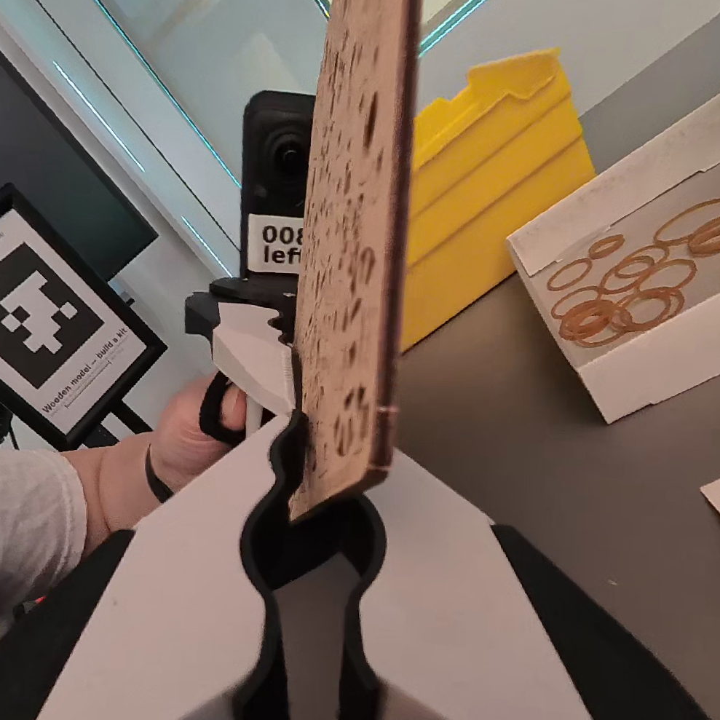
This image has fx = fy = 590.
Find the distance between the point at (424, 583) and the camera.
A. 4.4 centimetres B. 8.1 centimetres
B.
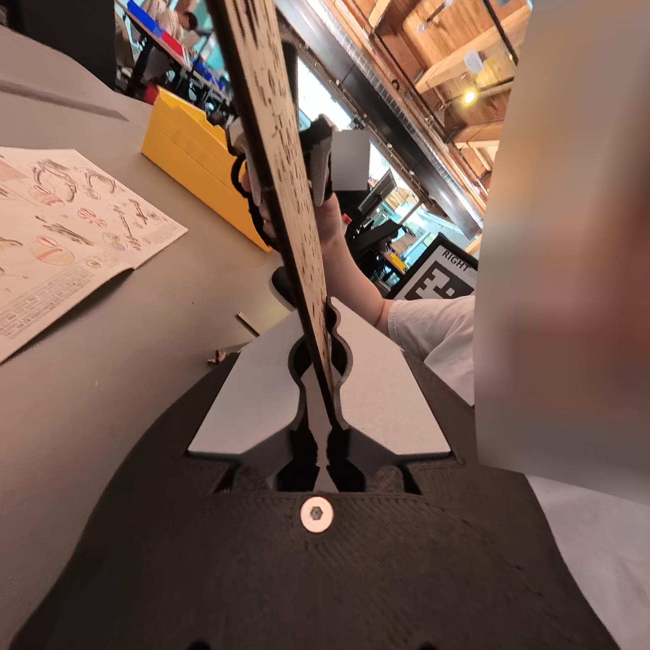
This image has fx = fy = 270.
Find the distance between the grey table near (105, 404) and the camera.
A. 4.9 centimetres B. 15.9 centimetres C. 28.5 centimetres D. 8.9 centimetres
B.
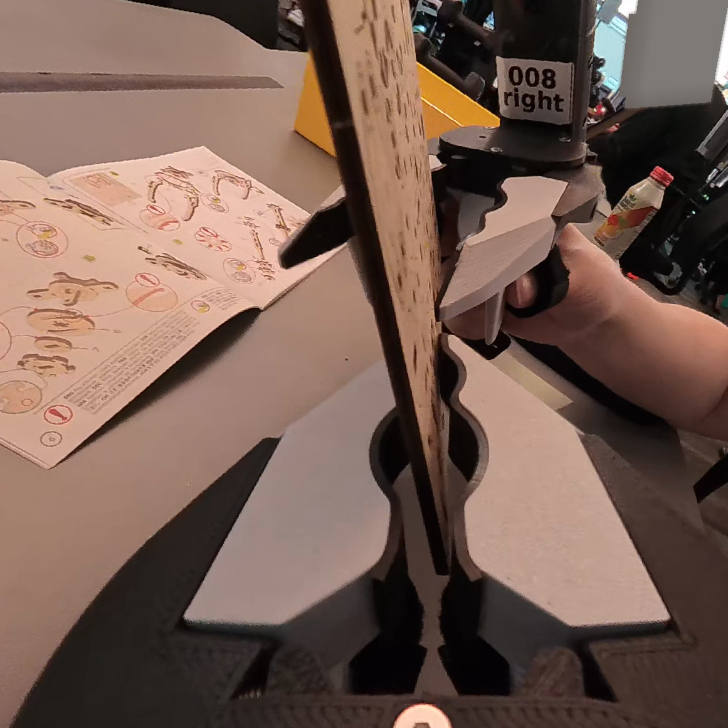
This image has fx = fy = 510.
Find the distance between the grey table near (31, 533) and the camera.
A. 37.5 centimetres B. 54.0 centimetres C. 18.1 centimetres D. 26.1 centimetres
C.
